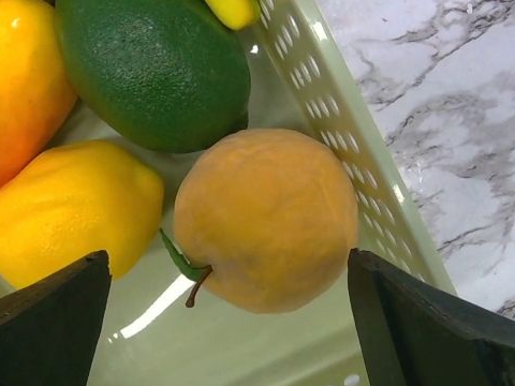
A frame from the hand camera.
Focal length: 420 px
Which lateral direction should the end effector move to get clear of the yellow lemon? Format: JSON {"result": "right"}
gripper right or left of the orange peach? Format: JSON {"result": "left"}
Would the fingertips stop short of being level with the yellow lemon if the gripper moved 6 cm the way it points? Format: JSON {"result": false}
